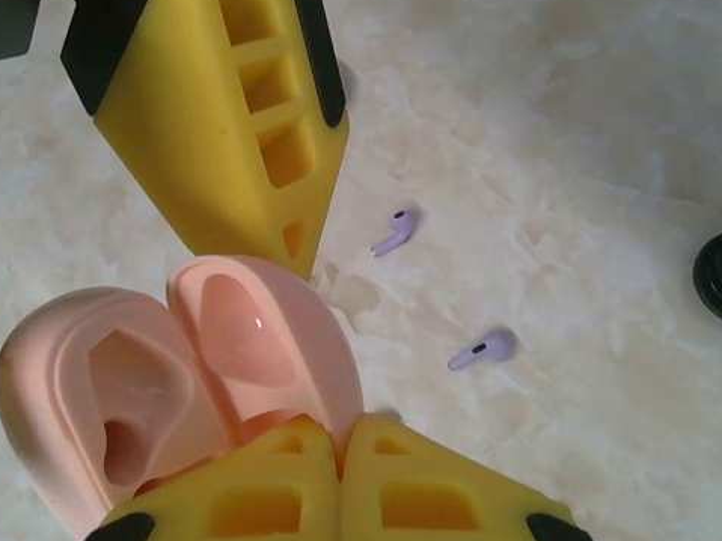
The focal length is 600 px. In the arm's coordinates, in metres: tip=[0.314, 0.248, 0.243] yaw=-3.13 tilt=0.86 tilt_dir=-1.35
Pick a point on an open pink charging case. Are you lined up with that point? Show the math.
Open pink charging case: pixel (128, 385)
Going straight down, the gripper lands at: (443, 458)
Error right in the image: about -0.028 m
Error up in the image: about 0.008 m
Image right, in the arm's axes = (cos(yaw), sin(yaw)) = (cos(-3.13), sin(-3.13)) = (-1.000, -0.012)
Image up, in the arm's axes = (-sin(yaw), cos(yaw)) = (0.012, -1.000)
Move = error right * image right + error up * image up = -0.028 * (-1.000, -0.012) + 0.008 * (0.012, -1.000) = (0.028, -0.008) m
Goal = tip + move = (0.314, 0.248) + (0.028, -0.008) = (0.342, 0.240) m
Length of the move = sqrt(0.028^2 + (-0.008)^2) = 0.029 m
Lined up (within 0.02 m)? 0.029 >= 0.02, so no
